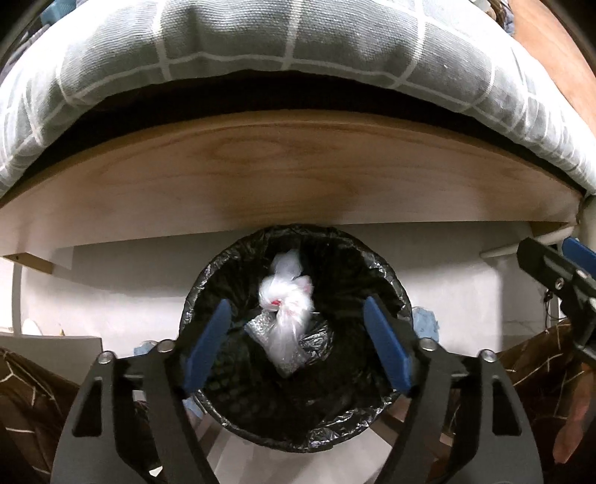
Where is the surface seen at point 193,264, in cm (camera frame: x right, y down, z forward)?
(-24.4, 4.6, 50.7)

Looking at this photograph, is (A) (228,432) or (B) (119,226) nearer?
(B) (119,226)

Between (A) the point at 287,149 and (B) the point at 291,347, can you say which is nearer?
(A) the point at 287,149

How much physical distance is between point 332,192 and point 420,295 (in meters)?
0.464

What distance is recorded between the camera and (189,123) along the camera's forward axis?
0.113 meters

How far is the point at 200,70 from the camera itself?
6.5 cm

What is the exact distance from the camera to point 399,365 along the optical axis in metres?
0.069

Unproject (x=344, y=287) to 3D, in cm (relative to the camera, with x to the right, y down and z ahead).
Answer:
(7.4, 6.5, 34.4)

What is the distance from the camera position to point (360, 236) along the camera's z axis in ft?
1.805

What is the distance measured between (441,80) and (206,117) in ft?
0.416

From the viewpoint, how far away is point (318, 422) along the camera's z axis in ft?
0.729

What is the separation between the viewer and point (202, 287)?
24.3 cm

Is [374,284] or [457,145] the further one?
[374,284]

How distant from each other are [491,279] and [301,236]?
0.719 metres

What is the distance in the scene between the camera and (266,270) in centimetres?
31.3

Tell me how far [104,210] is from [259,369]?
35.1cm

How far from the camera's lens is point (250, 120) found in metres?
0.116

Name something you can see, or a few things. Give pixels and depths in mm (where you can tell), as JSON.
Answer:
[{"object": "silver wrapper", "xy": [261, 328], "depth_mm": 425}, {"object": "white knotted plastic bag", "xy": [287, 298]}, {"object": "black bag", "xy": [209, 268], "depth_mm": 248}]
